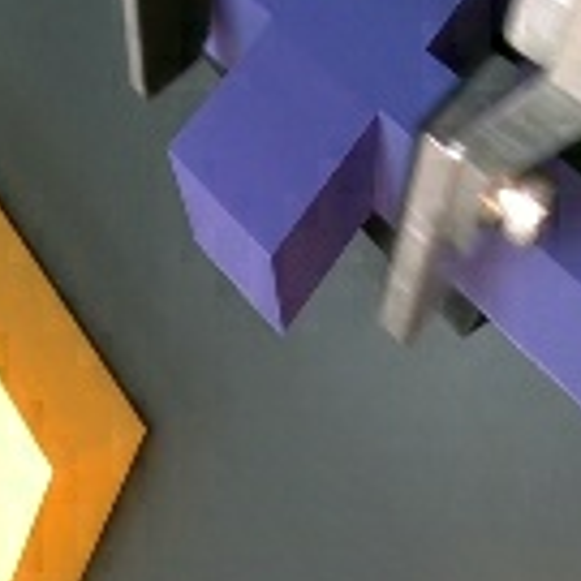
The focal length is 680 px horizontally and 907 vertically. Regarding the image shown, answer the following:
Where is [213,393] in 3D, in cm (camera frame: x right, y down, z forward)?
(-3.1, 3.0, 26.2)

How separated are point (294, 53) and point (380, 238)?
0.045 meters

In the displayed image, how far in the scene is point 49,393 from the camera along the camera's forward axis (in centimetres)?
25.6

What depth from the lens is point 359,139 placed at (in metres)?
0.139

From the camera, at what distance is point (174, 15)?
16.7cm

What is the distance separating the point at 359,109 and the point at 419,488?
11.5cm

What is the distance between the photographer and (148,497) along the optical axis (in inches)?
11.18

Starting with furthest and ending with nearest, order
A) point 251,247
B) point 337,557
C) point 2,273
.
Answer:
1. point 2,273
2. point 337,557
3. point 251,247

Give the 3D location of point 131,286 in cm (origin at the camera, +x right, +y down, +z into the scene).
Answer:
(-6.7, -0.1, 27.9)

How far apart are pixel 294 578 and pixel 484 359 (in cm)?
9.5

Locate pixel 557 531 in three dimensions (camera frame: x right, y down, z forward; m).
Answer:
(0.077, 0.053, 0.202)

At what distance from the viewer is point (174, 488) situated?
0.905 feet

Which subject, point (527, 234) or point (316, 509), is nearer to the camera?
point (527, 234)

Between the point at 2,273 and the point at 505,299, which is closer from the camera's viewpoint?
the point at 505,299

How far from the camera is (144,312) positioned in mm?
277

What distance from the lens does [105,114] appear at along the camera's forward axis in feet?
0.916

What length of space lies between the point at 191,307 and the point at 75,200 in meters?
0.072

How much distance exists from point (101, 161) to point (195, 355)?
7.6 cm

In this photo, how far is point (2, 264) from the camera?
0.947 feet

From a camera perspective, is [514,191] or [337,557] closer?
[514,191]

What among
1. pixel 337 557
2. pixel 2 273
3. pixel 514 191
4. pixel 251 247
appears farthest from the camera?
pixel 2 273

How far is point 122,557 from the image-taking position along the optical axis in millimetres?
295
